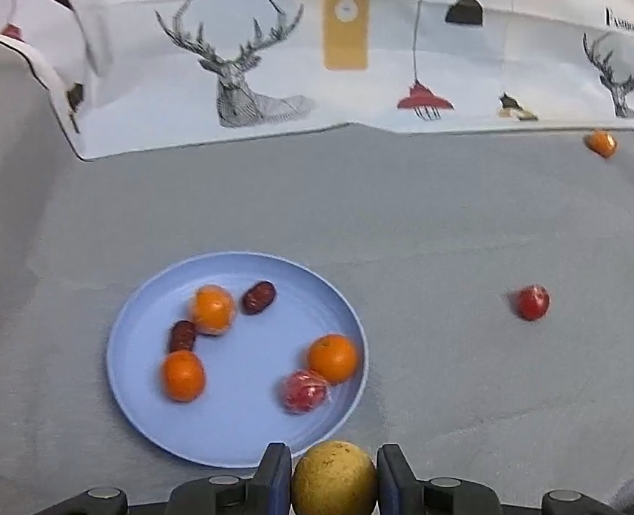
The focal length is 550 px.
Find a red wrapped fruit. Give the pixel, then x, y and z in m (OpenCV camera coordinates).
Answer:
[307, 391], at (-0.007, 0.094, 0.383)

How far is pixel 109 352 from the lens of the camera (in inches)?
15.16

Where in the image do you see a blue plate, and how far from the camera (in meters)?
(250, 422), 0.385 meters

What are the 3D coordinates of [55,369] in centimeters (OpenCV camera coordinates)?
(-20.0, 8.1, 38.1)

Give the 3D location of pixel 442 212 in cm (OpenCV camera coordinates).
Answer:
(13.1, -4.9, 57.3)

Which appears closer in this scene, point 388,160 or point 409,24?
point 388,160

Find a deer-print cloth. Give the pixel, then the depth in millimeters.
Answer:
(324, 52), 707 millimeters

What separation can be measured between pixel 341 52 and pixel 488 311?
417 millimetres

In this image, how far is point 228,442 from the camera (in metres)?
0.372

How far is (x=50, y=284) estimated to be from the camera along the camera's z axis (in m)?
0.435

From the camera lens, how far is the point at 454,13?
69.6 centimetres

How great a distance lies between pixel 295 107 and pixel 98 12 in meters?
0.277

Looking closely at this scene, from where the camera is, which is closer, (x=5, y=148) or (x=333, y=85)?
(x=5, y=148)

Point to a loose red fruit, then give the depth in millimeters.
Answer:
[533, 302], 474 millimeters

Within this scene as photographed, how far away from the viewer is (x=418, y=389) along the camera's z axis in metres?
0.419

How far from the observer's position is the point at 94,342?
410mm

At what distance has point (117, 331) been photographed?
400mm

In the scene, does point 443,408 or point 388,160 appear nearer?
point 443,408

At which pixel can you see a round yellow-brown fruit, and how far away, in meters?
(335,482), 0.120 meters

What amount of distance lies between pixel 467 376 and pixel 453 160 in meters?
0.300

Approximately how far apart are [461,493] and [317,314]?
358 millimetres

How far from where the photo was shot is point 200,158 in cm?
60.4
